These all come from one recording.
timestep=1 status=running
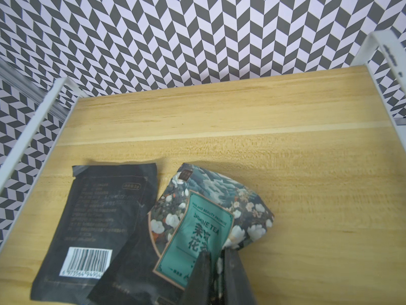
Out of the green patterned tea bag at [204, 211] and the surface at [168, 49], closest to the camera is the green patterned tea bag at [204, 211].
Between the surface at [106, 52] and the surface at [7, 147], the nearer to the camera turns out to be the surface at [106, 52].
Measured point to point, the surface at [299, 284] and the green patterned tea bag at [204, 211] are 6 cm apart.
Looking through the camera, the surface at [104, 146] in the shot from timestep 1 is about 16 cm away.
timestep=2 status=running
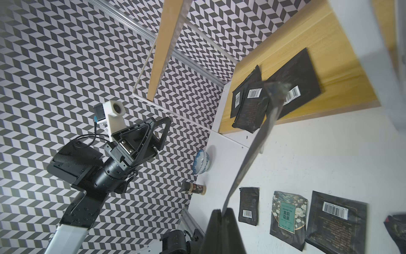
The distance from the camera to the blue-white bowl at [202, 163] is 64 cm.
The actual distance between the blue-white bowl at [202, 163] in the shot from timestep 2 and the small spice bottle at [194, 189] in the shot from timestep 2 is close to 11 cm.
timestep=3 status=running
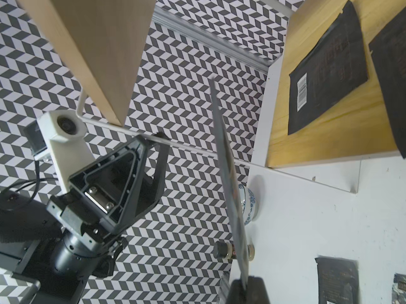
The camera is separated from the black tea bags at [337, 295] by 27 cm.
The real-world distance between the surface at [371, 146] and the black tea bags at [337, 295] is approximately 26 cm.
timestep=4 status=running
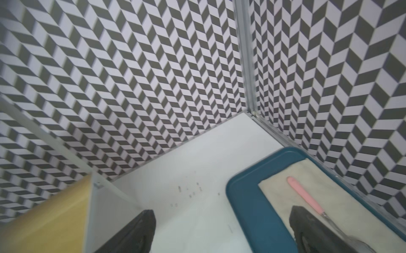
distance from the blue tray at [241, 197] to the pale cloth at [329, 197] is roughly 17 cm
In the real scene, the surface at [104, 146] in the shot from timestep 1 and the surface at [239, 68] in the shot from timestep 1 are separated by 32 cm, point to point.
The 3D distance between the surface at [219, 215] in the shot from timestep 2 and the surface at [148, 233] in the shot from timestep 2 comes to 79 cm.
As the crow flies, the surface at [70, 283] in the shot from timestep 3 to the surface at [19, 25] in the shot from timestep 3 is 64 cm.
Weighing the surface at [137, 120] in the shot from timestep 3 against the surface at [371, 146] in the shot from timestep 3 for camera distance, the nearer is the surface at [371, 146] in the shot from timestep 3.
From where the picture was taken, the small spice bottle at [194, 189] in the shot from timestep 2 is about 57 cm away.
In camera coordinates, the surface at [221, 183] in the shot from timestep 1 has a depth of 11 cm.
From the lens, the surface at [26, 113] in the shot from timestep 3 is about 61 cm away.
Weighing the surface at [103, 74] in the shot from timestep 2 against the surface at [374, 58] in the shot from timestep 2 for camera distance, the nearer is the surface at [374, 58] in the shot from timestep 2.
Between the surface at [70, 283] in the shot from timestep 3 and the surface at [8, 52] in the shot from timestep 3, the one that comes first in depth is the surface at [70, 283] in the shot from timestep 3.
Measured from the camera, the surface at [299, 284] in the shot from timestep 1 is 9 cm away.
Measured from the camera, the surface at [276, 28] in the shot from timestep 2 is 48 cm away.
